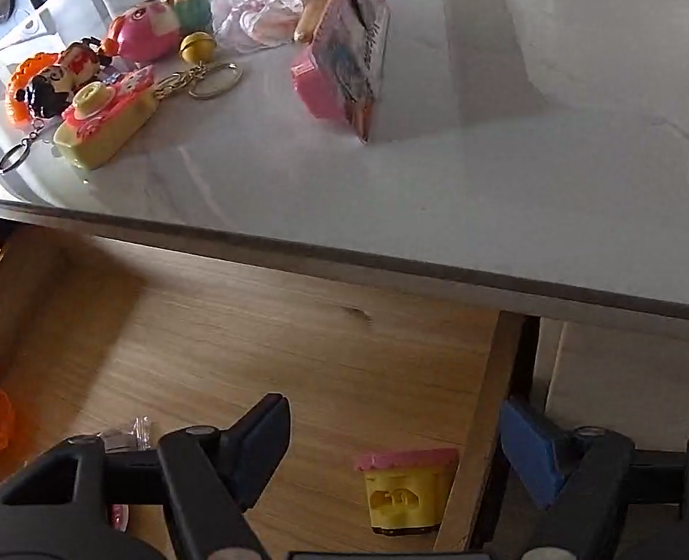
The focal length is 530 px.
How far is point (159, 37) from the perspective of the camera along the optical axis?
278mm

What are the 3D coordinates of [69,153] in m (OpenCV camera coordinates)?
(-0.140, -0.063, 0.238)

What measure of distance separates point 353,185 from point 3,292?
0.383 metres

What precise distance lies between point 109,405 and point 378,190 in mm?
290

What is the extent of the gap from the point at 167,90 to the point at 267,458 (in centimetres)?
22.6

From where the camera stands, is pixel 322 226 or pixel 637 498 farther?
pixel 322 226

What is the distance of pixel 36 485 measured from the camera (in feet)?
0.239

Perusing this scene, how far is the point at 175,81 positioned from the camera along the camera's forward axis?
269mm

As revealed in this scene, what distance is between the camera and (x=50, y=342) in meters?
0.431

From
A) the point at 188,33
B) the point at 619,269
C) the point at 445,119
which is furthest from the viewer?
the point at 188,33

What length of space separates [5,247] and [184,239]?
12.39 inches

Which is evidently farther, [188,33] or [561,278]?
[188,33]

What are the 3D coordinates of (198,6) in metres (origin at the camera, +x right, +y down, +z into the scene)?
(-0.094, -0.168, 0.291)

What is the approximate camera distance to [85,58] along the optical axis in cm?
28.7

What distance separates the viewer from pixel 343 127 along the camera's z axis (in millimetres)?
218

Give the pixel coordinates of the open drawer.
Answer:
[215, 340]

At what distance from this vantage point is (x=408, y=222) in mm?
182

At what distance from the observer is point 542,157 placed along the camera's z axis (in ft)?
0.604

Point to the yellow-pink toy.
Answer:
[405, 490]
